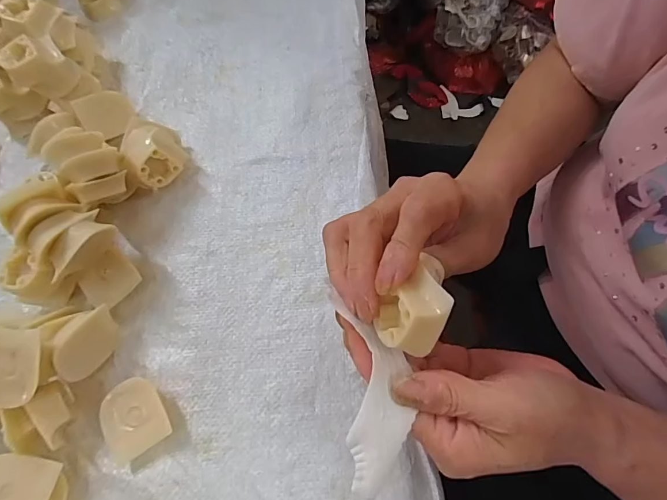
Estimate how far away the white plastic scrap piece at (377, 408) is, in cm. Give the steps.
Edges: (336, 292), (359, 494)
Real span: about 9.9 cm
Apparent span = sqrt((359 - 336)^2 + (494 - 292)^2) = 203 px
Focal length: about 410 px
Depth = focal length * real span / apparent span = 410 * 9.9 / 203 = 20.0 cm
